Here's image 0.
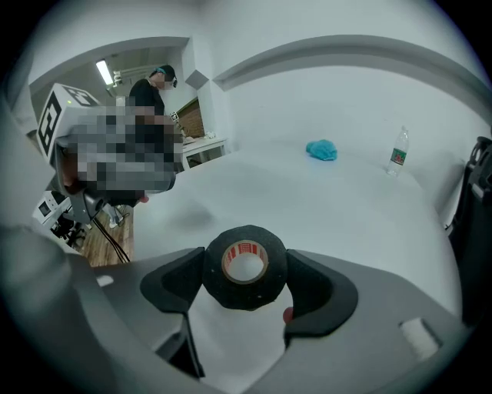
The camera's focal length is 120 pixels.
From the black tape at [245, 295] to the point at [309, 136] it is 1022 millimetres.
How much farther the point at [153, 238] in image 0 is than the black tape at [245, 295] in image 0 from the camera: 140 millimetres.
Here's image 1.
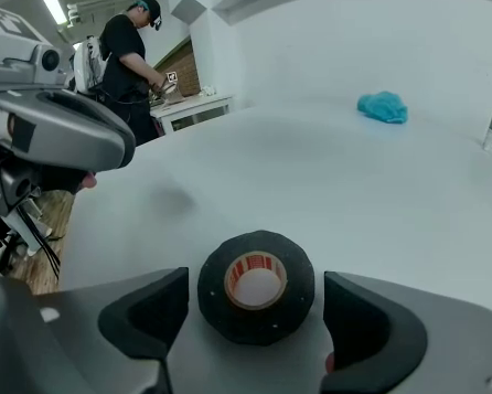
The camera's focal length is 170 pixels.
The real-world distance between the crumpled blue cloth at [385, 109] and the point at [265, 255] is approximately 515 millimetres.
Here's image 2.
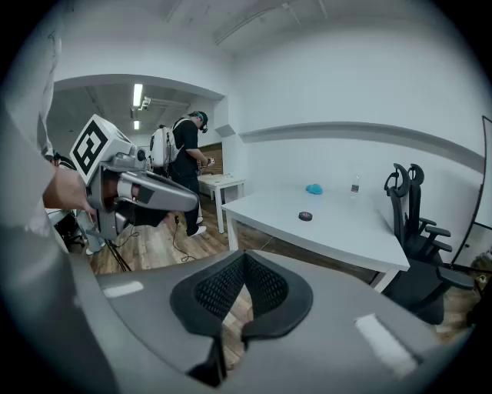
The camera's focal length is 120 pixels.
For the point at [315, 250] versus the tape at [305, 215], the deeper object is the tape at [305, 215].
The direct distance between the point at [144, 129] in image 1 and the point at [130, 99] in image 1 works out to 253 millimetres.
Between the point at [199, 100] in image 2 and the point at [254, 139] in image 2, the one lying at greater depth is the point at [199, 100] in image 2.
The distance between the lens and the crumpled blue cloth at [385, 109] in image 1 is 337 millimetres.
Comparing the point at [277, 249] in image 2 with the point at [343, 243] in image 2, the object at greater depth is the point at [277, 249] in image 2.
